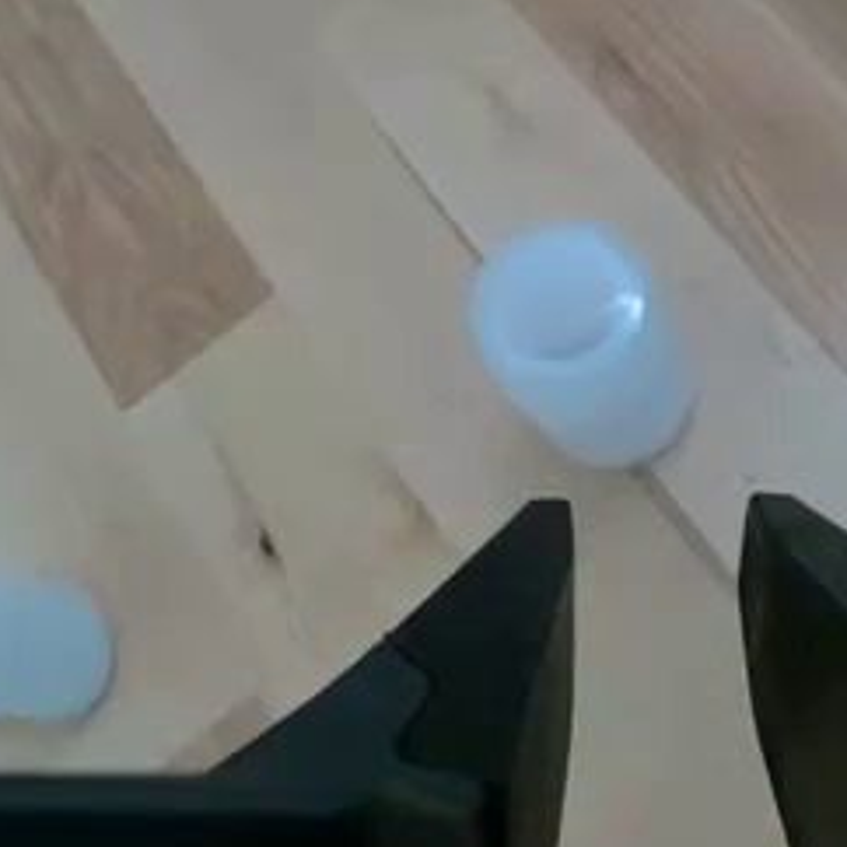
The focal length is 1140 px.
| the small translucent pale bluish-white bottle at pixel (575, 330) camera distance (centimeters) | 18.9 |
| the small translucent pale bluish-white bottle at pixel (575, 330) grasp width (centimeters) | 3.0 |
